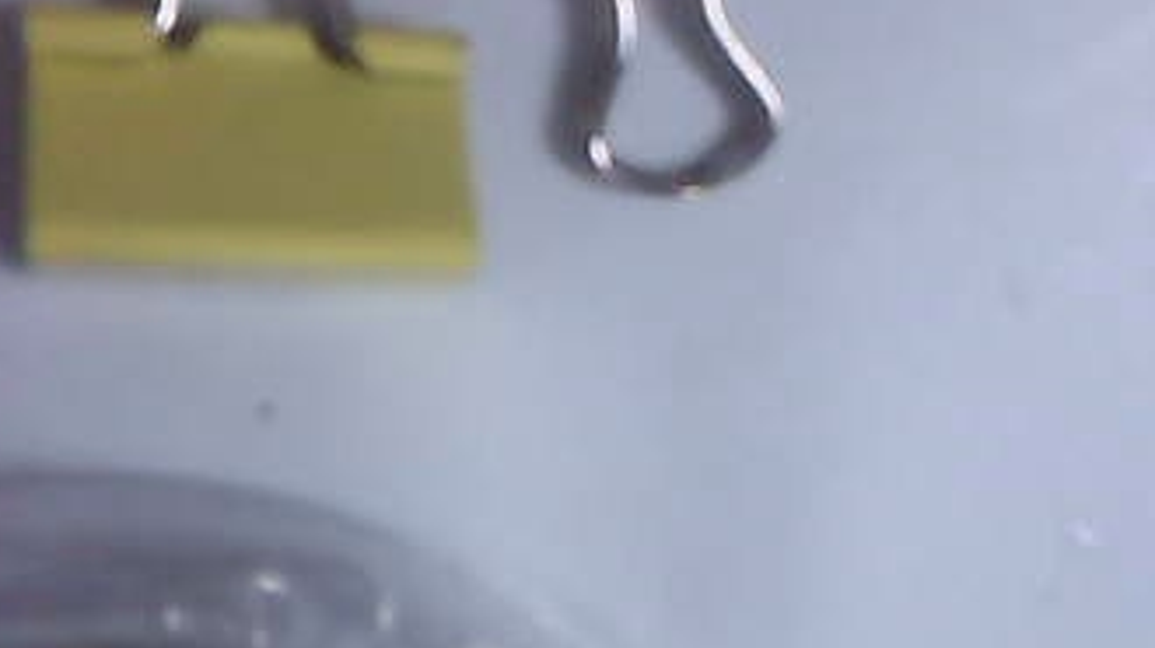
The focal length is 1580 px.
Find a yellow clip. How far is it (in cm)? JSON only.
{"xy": [236, 145], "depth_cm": 9.6}
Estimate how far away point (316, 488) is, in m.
0.110
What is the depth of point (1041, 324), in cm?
12.6
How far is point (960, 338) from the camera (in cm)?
12.4
